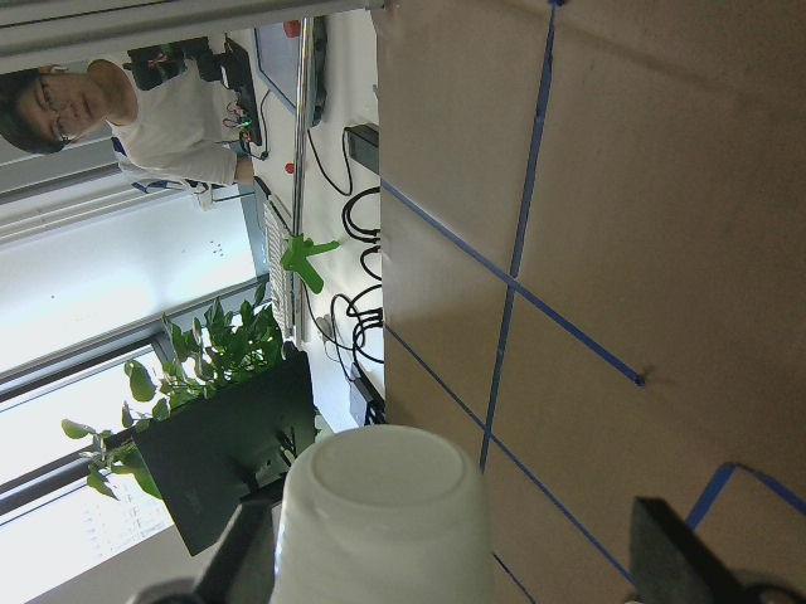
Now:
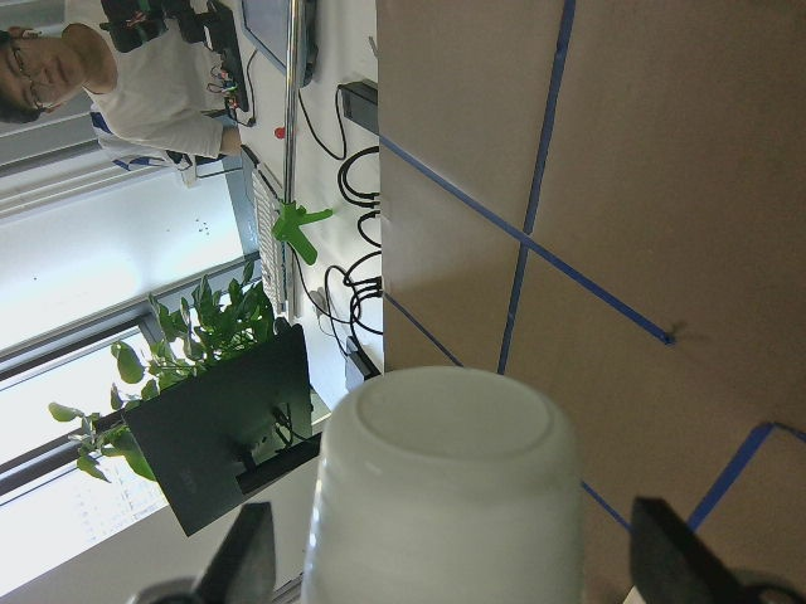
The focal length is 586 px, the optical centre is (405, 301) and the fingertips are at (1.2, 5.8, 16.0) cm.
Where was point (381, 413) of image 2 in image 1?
[331, 467]
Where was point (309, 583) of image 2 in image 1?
[274, 601]
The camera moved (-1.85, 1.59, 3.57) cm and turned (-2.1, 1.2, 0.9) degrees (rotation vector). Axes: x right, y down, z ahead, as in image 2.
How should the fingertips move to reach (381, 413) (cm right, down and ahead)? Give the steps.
Same point in image 1: (331, 467)
Lens distortion: small
Without the rotation = (331, 467) rotated by (2.1, -1.2, -0.9) degrees = (322, 446)
Shift in x = 322 − 381 = -59 px
Pixels from centre = 322 − 405 = -83 px
Depth = (focal length × move right − pixels from centre × move ahead) ÷ shift = (586 × (-1.85) − (-83) × 3.57) ÷ (-59) = (-1084.1 − (-296.31)) ÷ (-59) = -787.79 ÷ (-59) = 13.4 cm
Right of the camera = (x − centre x) × depth ÷ focal length = (381 − 405) × 13.4 ÷ 586 = -0.5 cm
Down from the camera = (y − centre y) × depth ÷ focal length = (413 − 301) × 13.4 ÷ 586 = 2.6 cm
From the fingertips = (right, down, depth) − fingertips = (-0.5, 2.6, 13.4) − (1.2, 5.8, 16.0) = (-1.7, -3.2, -2.6) cm
Is that point where the fingertips would close? no
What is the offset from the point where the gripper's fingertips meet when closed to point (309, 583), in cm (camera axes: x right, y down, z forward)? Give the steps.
Same point in image 1: (274, 601)
Lens distortion: small
Without the rotation = (274, 601) rotated by (2.1, -1.2, -0.9) degrees = (268, 578)
Shift in x = 268 − 309 = -41 px
Pixels from centre = 268 − 405 = -137 px
Depth = (focal length × move right − pixels from centre × move ahead) ÷ shift = (586 × (-1.85) − (-137) × 3.57) ÷ (-41) = (-1084.1 − (-489.09)) ÷ (-41) = -595.01 ÷ (-41) = 14.5 cm
Right of the camera = (x − centre x) × depth ÷ focal length = (309 − 405) × 14.5 ÷ 586 = -2.4 cm
Down from the camera = (y − centre y) × depth ÷ focal length = (583 − 301) × 14.5 ÷ 586 = 7.0 cm
From the fingertips = (right, down, depth) − fingertips = (-2.4, 7.0, 14.5) − (1.2, 5.8, 16.0) = (-3.6, 1.2, -1.5) cm
Is that point where the fingertips would close? maybe
